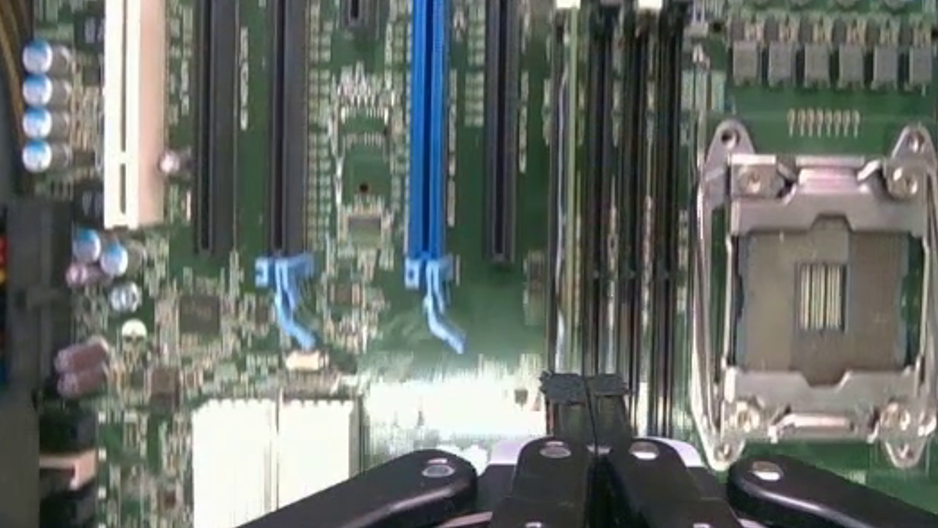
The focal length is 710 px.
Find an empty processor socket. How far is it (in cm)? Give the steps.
Position in the image: (825, 284)
Endpoints: (825, 155), (825, 440)
Span in pixels = 440 - 155 = 285 px
Real span ~ 8.5 cm
Distance from the camera = focal length * real span / span in pixels = 710 * 8.5 / 285 = 21.2 cm
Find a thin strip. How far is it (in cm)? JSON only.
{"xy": [561, 187], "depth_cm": 21.0}
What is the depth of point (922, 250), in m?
0.212
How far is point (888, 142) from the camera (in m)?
0.214
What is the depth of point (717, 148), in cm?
21.1
